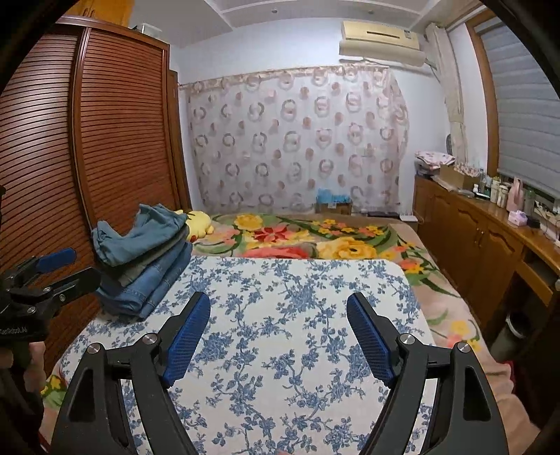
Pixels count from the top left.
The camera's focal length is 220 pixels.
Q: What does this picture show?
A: Gripper jaws in black and blue reach over a flat surface covered in printed fabric, with folded cloths, a bed, a curtain and wooden cabinets around it.
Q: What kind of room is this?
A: It looks like a bedroom.
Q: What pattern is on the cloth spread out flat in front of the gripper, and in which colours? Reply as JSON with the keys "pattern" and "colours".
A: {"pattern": "floral", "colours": ["white", "blue"]}
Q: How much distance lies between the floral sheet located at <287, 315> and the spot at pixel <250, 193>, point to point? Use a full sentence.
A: Measured point to point, the floral sheet located at <287, 315> and the spot at pixel <250, 193> are 1985 millimeters apart.
